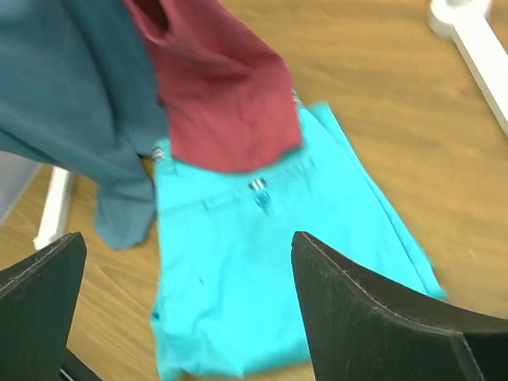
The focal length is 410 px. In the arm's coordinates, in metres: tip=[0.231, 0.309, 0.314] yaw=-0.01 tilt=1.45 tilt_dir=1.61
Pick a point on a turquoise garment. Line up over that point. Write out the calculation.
Turquoise garment: at (226, 316)
Spot straight below the gripper: (331, 364)
Offset right in the picture ≈ -0.089 m
Offset up in the picture ≈ 0.047 m
Picture right, in the arm's axes = (cos(yaw), sin(yaw)) = (cos(-0.01), sin(-0.01)) = (1.000, -0.010)
Picture up, in the arm's axes = (-sin(yaw), cos(yaw)) = (0.010, 1.000)
Move = offset right * picture right + offset up * picture up = -0.089 * (1.000, -0.010) + 0.047 * (0.010, 1.000) = (-0.089, 0.048) m
New position = tip + move = (0.231, 0.309) + (-0.089, 0.048) = (0.142, 0.357) m
Distance to move = sqrt((-0.089)^2 + 0.048^2) = 0.101 m
Lined up before moving (within 0.02 m)? 0.101 >= 0.02, so no
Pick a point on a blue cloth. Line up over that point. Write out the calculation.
Blue cloth: at (20, 49)
Spot straight below the gripper: (331, 364)
Offset right in the picture ≈ -0.231 m
Offset up in the picture ≈ 0.299 m
Picture right, in the arm's axes = (cos(yaw), sin(yaw)) = (cos(-0.01), sin(-0.01)) = (1.000, -0.010)
Picture up, in the arm's axes = (-sin(yaw), cos(yaw)) = (0.010, 1.000)
Move = offset right * picture right + offset up * picture up = -0.231 * (1.000, -0.010) + 0.299 * (0.010, 1.000) = (-0.228, 0.301) m
New position = tip + move = (0.231, 0.309) + (-0.228, 0.301) = (0.003, 0.610) m
Distance to move = sqrt((-0.228)^2 + 0.301^2) = 0.378 m
Lined up before moving (within 0.02 m)? 0.378 >= 0.02, so no
